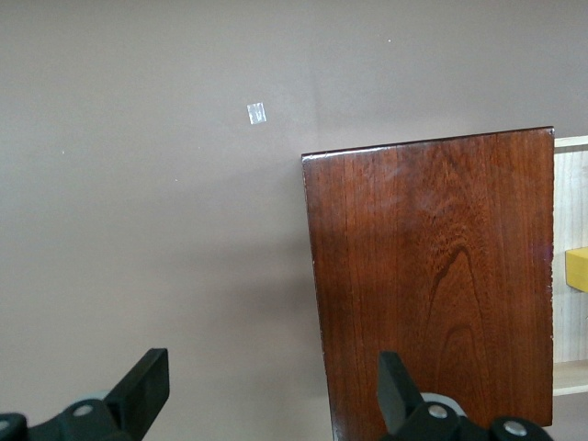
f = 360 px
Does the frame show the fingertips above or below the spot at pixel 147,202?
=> In the frame, the fingertips are below the spot at pixel 147,202.
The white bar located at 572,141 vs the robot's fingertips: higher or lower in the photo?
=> The white bar located at 572,141 is higher in the photo.
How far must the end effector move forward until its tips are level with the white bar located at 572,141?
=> Still 24.1 cm.
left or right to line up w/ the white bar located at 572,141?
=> Right, no doubt.
